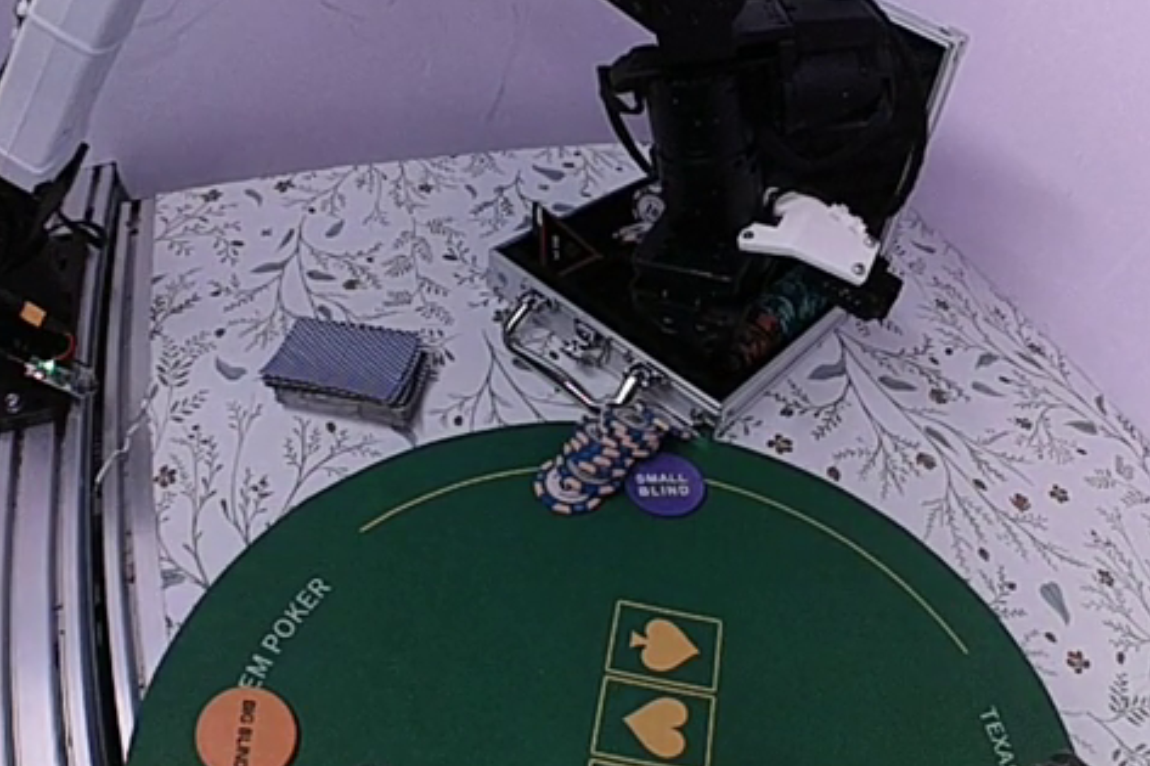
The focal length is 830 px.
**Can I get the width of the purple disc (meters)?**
0.044 metres.

